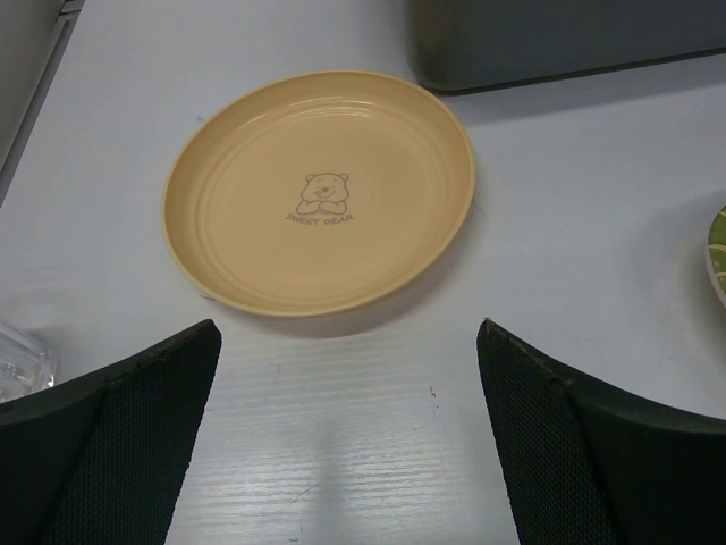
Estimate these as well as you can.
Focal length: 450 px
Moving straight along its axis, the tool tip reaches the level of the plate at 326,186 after 15.5 centimetres.
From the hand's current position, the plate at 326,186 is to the left.
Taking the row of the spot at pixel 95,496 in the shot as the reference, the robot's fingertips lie above it.
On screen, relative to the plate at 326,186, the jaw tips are lower.
